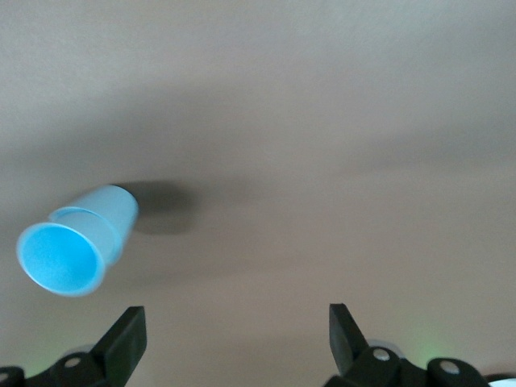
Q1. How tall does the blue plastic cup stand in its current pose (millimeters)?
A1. 132 millimetres

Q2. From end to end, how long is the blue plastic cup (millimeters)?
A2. 130 millimetres

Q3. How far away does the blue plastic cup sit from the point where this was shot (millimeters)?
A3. 315 millimetres

